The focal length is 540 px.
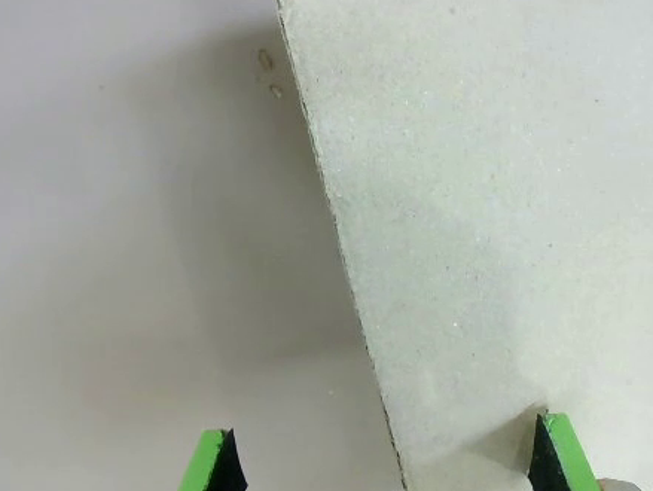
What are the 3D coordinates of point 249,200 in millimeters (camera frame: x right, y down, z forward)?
(-34, -20, 237)

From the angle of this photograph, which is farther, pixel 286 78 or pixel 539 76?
pixel 286 78

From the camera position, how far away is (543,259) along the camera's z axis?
0.126 meters

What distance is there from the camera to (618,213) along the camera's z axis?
12.8 cm

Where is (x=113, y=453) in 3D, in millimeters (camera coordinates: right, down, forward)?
(-112, 107, 253)

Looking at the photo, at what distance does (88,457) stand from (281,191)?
0.568ft

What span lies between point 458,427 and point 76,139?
19.4 centimetres

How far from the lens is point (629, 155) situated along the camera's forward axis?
0.415 feet

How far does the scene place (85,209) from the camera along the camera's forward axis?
0.741 feet

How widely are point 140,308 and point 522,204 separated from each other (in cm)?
18.2

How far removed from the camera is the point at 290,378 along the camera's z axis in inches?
10.18

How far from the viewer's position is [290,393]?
0.853ft

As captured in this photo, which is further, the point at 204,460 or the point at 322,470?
the point at 322,470

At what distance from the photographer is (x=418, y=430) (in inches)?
5.05

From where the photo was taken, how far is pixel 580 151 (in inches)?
4.84

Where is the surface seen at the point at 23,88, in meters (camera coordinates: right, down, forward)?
(-0.136, -0.072, 0.210)

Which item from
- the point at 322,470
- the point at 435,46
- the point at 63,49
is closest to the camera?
the point at 435,46

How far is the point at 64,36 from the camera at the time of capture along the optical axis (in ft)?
0.682

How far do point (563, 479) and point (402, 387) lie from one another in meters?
0.044

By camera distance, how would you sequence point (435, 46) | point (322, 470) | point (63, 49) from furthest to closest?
point (322, 470) → point (63, 49) → point (435, 46)

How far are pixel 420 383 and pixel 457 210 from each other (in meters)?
0.042

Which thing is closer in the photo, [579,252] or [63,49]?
[579,252]

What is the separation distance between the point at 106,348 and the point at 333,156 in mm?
180
